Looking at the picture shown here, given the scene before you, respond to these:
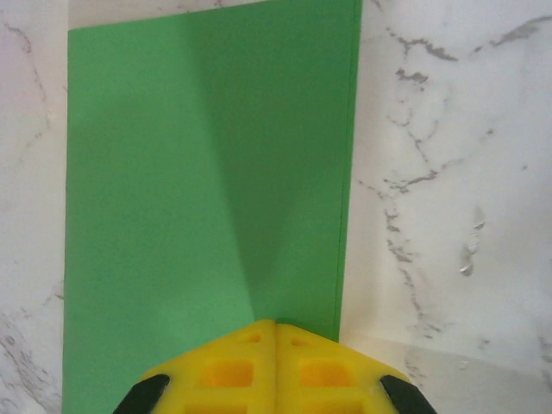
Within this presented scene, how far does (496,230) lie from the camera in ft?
0.229

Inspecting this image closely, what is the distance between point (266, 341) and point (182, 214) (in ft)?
0.146

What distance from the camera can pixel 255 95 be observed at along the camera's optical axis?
8.8cm

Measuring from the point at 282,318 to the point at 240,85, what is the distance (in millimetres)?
62

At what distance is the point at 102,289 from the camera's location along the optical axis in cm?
11.4

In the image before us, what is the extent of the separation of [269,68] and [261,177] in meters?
0.028

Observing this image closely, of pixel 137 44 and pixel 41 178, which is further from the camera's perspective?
pixel 41 178

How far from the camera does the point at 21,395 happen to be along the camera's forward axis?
13.6 centimetres

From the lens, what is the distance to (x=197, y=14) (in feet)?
0.301

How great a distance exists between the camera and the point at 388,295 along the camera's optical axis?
0.259 feet

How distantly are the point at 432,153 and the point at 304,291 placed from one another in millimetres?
45

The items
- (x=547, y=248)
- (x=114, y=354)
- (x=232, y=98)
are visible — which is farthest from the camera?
(x=114, y=354)

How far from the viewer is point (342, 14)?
3.08 inches

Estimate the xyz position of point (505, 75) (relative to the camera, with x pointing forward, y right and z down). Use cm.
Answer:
(6.7, 4.6, -2.7)

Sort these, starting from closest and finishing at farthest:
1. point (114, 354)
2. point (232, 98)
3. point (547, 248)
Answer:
point (547, 248)
point (232, 98)
point (114, 354)

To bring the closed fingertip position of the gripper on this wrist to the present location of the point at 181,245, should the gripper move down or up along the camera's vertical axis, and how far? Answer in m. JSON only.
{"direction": "up", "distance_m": 0.025}

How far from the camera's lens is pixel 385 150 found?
77 mm

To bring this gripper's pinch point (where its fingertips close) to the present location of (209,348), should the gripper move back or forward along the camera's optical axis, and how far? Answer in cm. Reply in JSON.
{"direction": "back", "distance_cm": 1.9}

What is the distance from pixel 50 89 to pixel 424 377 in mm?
143

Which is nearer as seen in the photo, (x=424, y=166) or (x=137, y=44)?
(x=424, y=166)

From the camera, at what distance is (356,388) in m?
0.060

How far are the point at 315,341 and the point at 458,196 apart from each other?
0.148 ft

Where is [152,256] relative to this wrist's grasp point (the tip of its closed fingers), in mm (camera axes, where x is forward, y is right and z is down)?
(12, -39, -22)

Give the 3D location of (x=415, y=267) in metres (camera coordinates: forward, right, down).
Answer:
(0.076, 0.032, 0.013)

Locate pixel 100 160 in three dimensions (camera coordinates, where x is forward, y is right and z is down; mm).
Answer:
(109, -57, -16)

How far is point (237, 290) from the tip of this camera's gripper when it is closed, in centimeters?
1.8

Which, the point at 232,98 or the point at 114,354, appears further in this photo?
the point at 114,354
